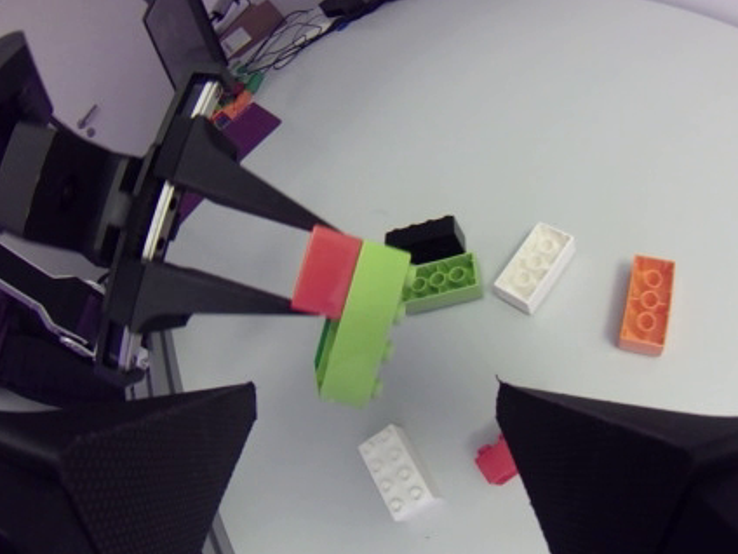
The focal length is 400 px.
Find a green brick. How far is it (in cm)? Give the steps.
Position in the image: (444, 284)
Opposite edges: (435, 262), (446, 305)
Apparent span = √((446 − 435)² + (305 − 262)²) = 44 px
Physical span ≈ 3.6 cm
Distance = focal length × physical span ÷ apparent span = 400 × 3.6 ÷ 44 = 32.7 cm
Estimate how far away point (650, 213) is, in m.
0.259
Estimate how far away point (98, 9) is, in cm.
131.0
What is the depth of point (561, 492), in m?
0.071
